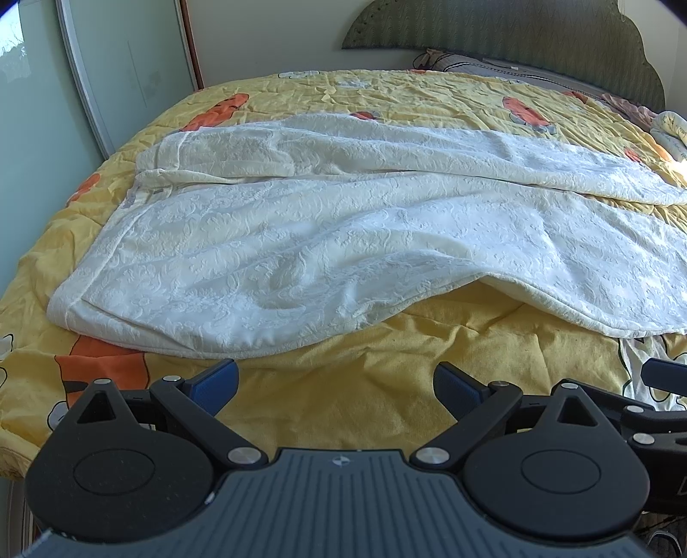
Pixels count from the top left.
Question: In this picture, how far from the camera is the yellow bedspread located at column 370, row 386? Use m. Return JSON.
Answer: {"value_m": 0.165}

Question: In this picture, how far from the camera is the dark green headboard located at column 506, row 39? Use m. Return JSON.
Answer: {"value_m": 1.034}

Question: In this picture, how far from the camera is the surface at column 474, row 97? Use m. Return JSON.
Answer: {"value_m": 0.532}

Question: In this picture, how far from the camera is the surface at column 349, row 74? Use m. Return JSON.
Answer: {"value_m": 0.668}

